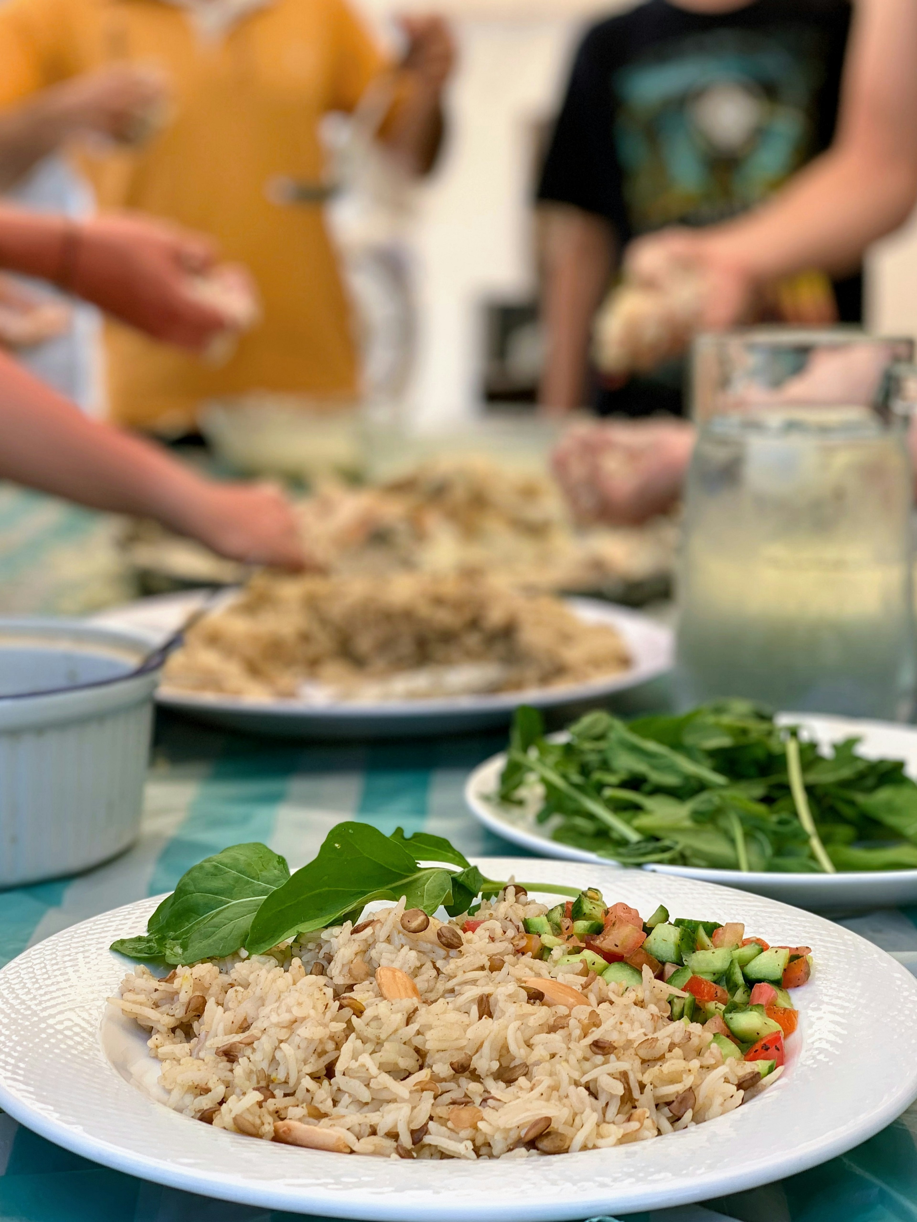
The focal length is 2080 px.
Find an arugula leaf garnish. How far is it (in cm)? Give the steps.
Location: (306, 896)
Endpoints: (111, 947), (577, 889)
Size in the image = √((577 − 111)² + (947 − 889)²) = 470 px
Physical size ≈ 14.6 cm
Depth = focal length × physical size / size in the image = 2080 × 14.6 / 470 = 64.6 cm
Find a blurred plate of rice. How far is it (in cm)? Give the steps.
Location: (396, 656)
Endpoints: (103, 622), (670, 651)
Size in the image = √((670 − 103)² + (651 − 622)²) = 568 px
Physical size ≈ 28.0 cm
Depth = focal length × physical size / size in the image = 2080 × 28.0 / 568 = 102.5 cm
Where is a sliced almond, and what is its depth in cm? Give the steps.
Location: (311, 1137)
Endpoints: (274, 1128), (349, 1144)
Size in the image = √((349 − 274)² + (1144 − 1128)²) = 77 px
Physical size ≈ 2.1 cm
Depth = focal length × physical size / size in the image = 2080 × 2.1 / 77 = 56.7 cm
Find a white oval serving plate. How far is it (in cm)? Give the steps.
Location: (401, 712)
Endpoints: (93, 620), (670, 664)
Size in the image = √((670 − 93)² + (664 − 620)²) = 579 px
Physical size ≈ 26.1 cm
Depth = focal length × physical size / size in the image = 2080 × 26.1 / 579 = 93.8 cm
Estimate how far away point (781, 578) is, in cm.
88.8
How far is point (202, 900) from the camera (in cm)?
65.1
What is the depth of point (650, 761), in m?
0.78
